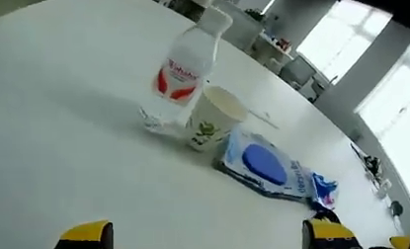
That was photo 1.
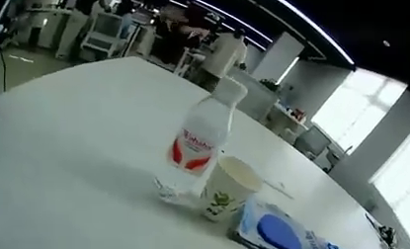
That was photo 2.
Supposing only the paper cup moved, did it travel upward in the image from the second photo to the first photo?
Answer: yes
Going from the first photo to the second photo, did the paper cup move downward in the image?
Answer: yes
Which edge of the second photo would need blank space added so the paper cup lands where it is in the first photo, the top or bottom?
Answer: bottom
